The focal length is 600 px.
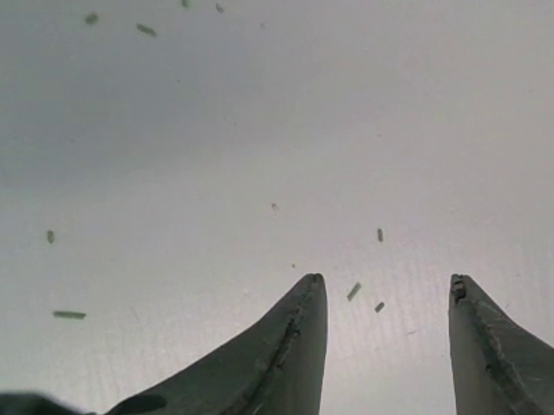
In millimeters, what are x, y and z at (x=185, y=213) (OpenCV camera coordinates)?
(-33, 2, 241)

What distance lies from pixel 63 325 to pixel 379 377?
0.131 meters

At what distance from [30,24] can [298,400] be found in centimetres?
17.6

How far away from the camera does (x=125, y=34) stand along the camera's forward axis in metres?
0.228

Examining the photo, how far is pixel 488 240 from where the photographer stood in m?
0.270

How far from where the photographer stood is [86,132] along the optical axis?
0.756 ft

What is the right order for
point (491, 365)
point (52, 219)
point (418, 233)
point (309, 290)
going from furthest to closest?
point (418, 233)
point (52, 219)
point (309, 290)
point (491, 365)

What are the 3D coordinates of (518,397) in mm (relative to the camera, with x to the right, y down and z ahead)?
(30, 24, 70)

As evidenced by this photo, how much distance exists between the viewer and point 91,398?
244mm

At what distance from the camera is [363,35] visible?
0.245m

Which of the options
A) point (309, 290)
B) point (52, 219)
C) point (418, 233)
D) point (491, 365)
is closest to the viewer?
point (491, 365)

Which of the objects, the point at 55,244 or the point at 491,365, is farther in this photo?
the point at 55,244

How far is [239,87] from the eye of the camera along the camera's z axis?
0.239 m

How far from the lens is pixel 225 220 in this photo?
0.245 m

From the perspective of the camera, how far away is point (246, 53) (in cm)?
23.7

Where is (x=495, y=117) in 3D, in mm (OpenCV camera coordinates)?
(99, -41, 262)

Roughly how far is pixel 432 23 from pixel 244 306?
14.2cm

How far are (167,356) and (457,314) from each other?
153 mm

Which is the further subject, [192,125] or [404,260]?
[404,260]

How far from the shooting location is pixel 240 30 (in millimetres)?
236

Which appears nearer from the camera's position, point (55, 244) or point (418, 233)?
point (55, 244)

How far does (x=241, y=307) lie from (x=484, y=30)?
159 millimetres
